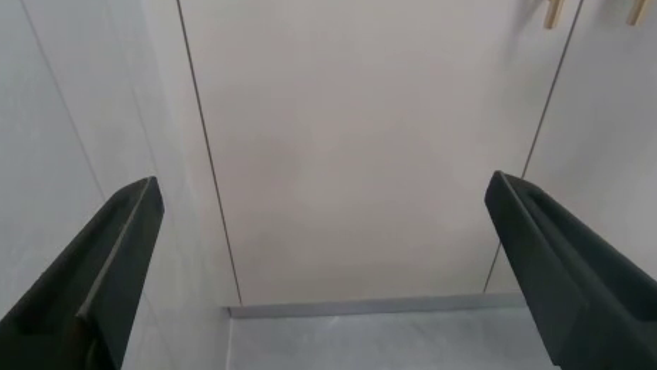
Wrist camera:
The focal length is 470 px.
Q1. camera to the spot at pixel [470, 125] distance pls
A1. 21.6 in.

Q2. Which is further off, the spot at pixel [234, 253] or the spot at pixel [366, 115]?
A2. The spot at pixel [234, 253].

Q3. Please report the distance between the lens and the spot at pixel [588, 177].
A3. 24.6 in.

Q4. Range to the spot at pixel [375, 169]?
A4. 22.9 in.

Q5. What's the z-distance of the spot at pixel [74, 104] from the camera?
A5. 11.0 in.

Q6. Camera distance of the spot at pixel [189, 16]?
A6. 17.5 in.

